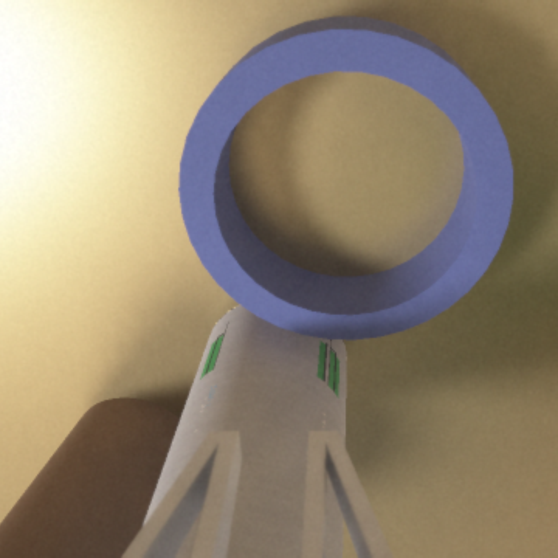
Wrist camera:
how far sideways is the cup from the tool tip
I need it in inches. Answer in JSON. Count left as positive.
Answer: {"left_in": 3}
Would the roll of tape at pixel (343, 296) remain out ahead of the end effector after it moves 7 inches forward? Answer in JSON.
Answer: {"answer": false}
Which side of the fingers is the spot at pixel (82, 110) on, and how far over in inches? Answer in JSON. Use signs: + is left.
Answer: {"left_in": 3}
Where's the roll of tape relative to the claw, left or right? Answer in JSON.
Answer: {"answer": "right"}
Identify whether the spot at pixel (192, 312) is left or right of the gripper in the image. Answer in JSON.
Answer: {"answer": "left"}
hand lined up w/ the can to within 1.2 inches? Answer in JSON.
Answer: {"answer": false}
